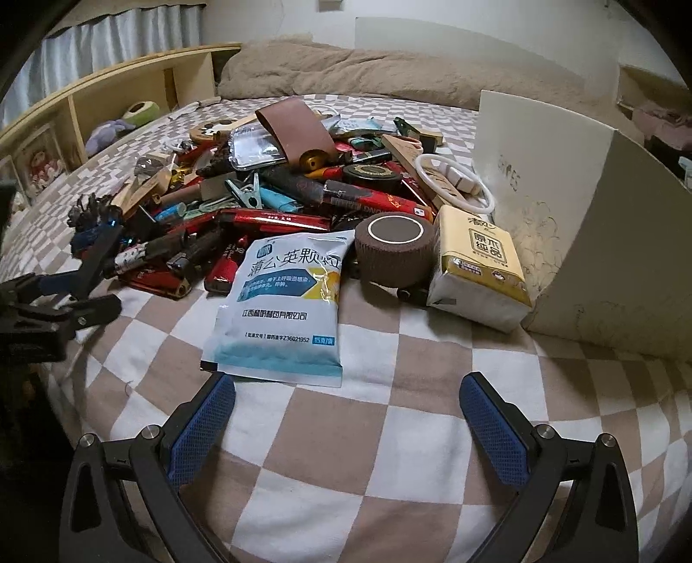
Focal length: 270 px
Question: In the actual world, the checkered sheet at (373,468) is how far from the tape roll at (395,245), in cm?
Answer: The segment joining the checkered sheet at (373,468) and the tape roll at (395,245) has a length of 9.8 centimeters.

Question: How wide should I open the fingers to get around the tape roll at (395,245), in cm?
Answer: Width-wise, the tape roll at (395,245) comes in at 3.9 centimeters.

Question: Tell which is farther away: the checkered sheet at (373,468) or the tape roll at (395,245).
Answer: Of the pair the checkered sheet at (373,468) and the tape roll at (395,245), the one farther out is the tape roll.

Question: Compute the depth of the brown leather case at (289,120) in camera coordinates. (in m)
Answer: The brown leather case at (289,120) lies at roughly 0.209 meters from the camera.

